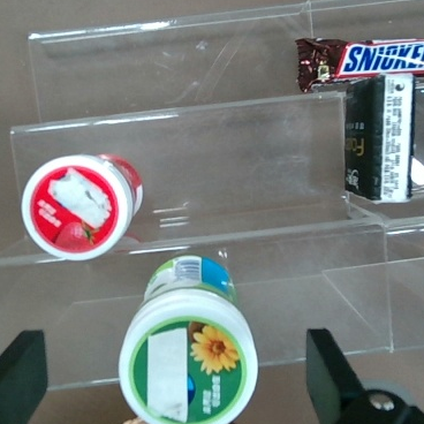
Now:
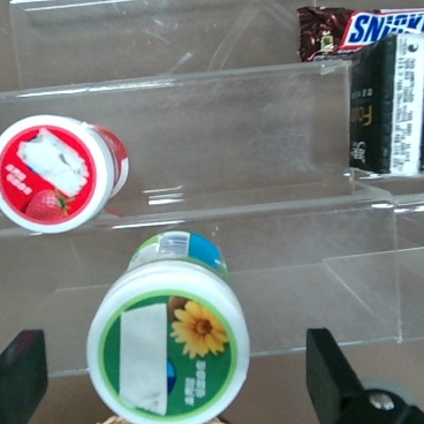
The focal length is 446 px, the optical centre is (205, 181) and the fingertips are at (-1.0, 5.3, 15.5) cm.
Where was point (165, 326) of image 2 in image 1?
[185, 347]
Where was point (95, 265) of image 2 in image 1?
[114, 285]
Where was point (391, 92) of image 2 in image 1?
[380, 127]
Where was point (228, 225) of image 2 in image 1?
[235, 249]
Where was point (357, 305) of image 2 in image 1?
[353, 318]
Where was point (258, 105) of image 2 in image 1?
[261, 134]
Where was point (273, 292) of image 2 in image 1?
[277, 308]
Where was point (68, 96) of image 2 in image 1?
[87, 128]
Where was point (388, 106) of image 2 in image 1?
[378, 140]
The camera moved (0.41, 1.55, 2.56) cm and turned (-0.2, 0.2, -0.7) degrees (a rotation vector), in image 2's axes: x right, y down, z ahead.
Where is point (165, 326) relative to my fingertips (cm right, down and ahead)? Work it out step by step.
Match in image 1: (185, 347)
Lens distortion: small
Corrected for the turn = (185, 347) rotated by (0.2, -0.2, 0.7) degrees = (181, 345)
Shift in y = 345 - 326 = 19 px
Pixels from centre = 345 - 181 = 164 px
Depth = (focal length * move down - pixels from centre * move ahead) / shift = (446 * 1.55 - 164 * 2.56) / 19 = (691.3 - 419.84) / 19 = 271.46 / 19 = 14.3 cm
Right of the camera = (x - centre x) * depth / focal length = (165 - 205) * 14.3 / 446 = -1.3 cm
Down from the camera = (y - centre y) * depth / focal length = (326 - 181) * 14.3 / 446 = 4.6 cm
From the fingertips = (right, down, depth) - fingertips = (-1.3, 4.6, 14.3) - (-1.0, 5.3, 15.5) = (-0.3, -0.7, -1.2) cm
Between the fingers? yes
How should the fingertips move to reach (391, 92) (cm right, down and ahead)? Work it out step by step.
Match in image 1: (380, 127)
Lens distortion: small
Corrected for the turn = (380, 127) rotated by (0.2, -0.2, 0.7) degrees = (379, 128)
Shift in y = 128 - 92 = 36 px
Pixels from centre = 128 - 181 = -53 px
Depth = (focal length * move down - pixels from centre * move ahead) / shift = (446 * 1.55 - (-53) * 2.56) / 36 = (691.3 - (-135.68)) / 36 = 826.98 / 36 = 23.0 cm
Right of the camera = (x - centre x) * depth / focal length = (391 - 205) * 23.0 / 446 = 9.6 cm
Down from the camera = (y - centre y) * depth / focal length = (92 - 181) * 23.0 / 446 = -4.6 cm
From the fingertips = (right, down, depth) - fingertips = (9.6, -4.6, 23.0) - (-1.0, 5.3, 15.5) = (10.6, -9.9, 7.5) cm
Between the fingers? no
